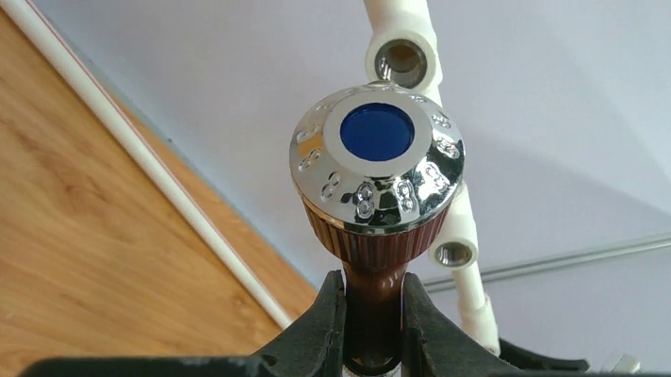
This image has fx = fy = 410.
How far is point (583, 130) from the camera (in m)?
0.67
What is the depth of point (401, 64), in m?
0.21
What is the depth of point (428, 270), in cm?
100.9
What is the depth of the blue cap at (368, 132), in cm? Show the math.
Physical span ≈ 1.7 cm
Opposite edges: (340, 132), (414, 132)
Apparent span = 414 − 340 = 74 px
Depth = focal length × physical span ÷ apparent span = 410 × 1.7 ÷ 74 = 9.4 cm
